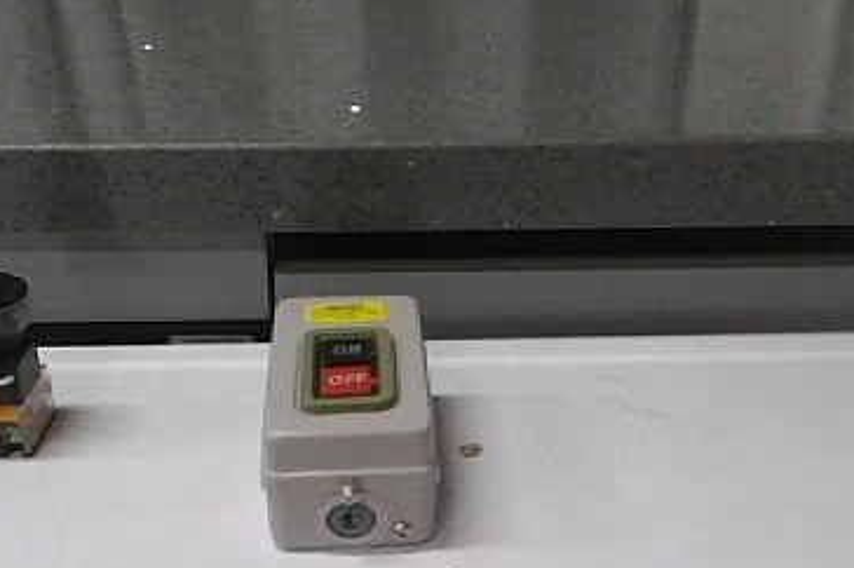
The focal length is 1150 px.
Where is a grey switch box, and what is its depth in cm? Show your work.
Location: (353, 423)
Edges: (263, 423), (435, 423)
Apparent size = 435 - 263 = 172 px
Real size: about 5.6 cm
Distance = focal length * real size / apparent size = 1150 * 5.6 / 172 = 37.4 cm
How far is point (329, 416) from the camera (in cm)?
37.8
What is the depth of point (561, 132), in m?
0.483
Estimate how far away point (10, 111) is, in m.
0.517
